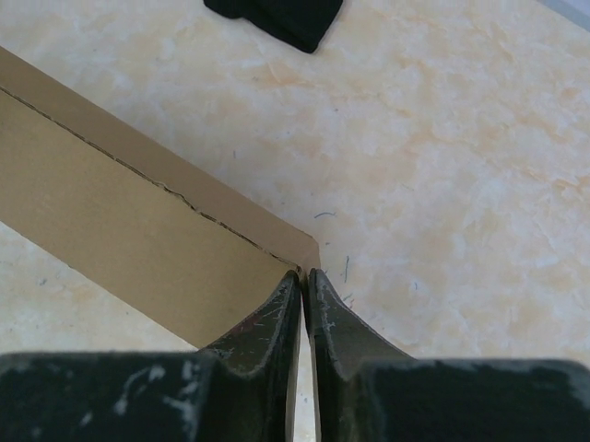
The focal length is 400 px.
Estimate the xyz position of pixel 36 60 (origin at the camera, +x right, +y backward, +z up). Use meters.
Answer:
(-0.256, -0.406, 0.160)

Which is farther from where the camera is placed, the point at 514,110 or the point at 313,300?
the point at 514,110

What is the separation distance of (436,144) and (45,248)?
33.9cm

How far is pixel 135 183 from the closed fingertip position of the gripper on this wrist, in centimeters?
9.1

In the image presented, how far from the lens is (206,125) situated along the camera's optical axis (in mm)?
394

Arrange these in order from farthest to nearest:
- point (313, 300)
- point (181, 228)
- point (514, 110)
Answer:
point (514, 110) → point (181, 228) → point (313, 300)

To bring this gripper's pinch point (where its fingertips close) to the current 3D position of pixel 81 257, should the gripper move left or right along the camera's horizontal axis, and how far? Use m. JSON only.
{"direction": "left", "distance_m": 0.104}

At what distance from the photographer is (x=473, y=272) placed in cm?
36.7

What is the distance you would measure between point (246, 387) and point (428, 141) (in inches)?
15.31

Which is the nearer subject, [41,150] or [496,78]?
[41,150]

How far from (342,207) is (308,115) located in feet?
0.325

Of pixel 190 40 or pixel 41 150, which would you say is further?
pixel 190 40

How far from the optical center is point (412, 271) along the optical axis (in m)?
0.367

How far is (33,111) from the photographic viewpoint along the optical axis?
189 mm

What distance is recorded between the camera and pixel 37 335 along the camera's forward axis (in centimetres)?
35.5

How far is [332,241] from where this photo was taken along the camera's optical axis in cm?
37.2

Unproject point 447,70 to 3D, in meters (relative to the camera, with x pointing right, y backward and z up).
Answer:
(0.160, -0.409, 0.158)

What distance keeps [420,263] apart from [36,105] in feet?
1.024

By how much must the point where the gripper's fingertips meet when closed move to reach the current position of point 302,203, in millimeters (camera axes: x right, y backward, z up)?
(4, -230, 39)

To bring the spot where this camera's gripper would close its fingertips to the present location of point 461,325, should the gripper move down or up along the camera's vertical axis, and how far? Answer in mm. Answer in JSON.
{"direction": "down", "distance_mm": 75}

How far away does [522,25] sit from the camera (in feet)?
1.381

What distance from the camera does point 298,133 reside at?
0.393 metres

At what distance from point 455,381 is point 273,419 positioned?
3.9 centimetres

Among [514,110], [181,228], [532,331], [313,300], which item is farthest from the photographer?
[514,110]

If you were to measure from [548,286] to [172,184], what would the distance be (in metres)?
0.356

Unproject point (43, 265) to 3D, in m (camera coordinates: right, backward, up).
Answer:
(-0.225, -0.367, -0.040)

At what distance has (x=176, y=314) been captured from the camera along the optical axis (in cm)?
18.8
